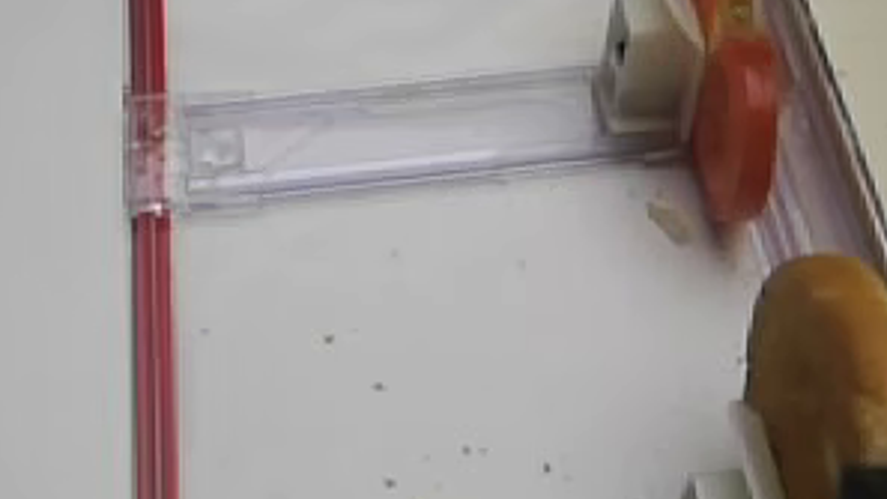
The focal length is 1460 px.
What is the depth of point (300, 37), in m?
0.429
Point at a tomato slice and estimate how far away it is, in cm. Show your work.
Position in the image: (736, 109)
Edges: (734, 37), (734, 222)
Apparent span = 222 - 37 = 185 px
Physical span ≈ 4.5 cm
Depth = focal length · physical span / apparent span = 1460 · 4.5 / 185 = 35.5 cm
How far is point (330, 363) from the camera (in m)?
0.369
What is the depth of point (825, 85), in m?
0.393
